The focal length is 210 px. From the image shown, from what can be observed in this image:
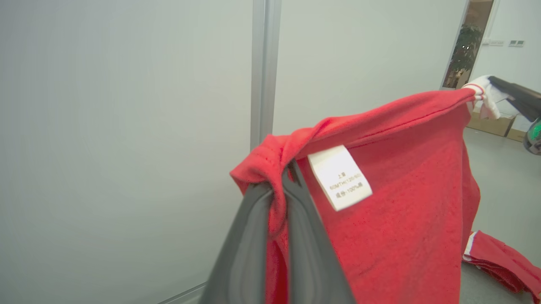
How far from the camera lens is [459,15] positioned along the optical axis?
656mm

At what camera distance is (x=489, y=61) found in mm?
2737

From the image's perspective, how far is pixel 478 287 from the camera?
38.4cm

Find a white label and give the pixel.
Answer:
(340, 177)

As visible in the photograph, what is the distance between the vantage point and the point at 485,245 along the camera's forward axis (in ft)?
1.40

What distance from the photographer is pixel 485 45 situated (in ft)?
9.11
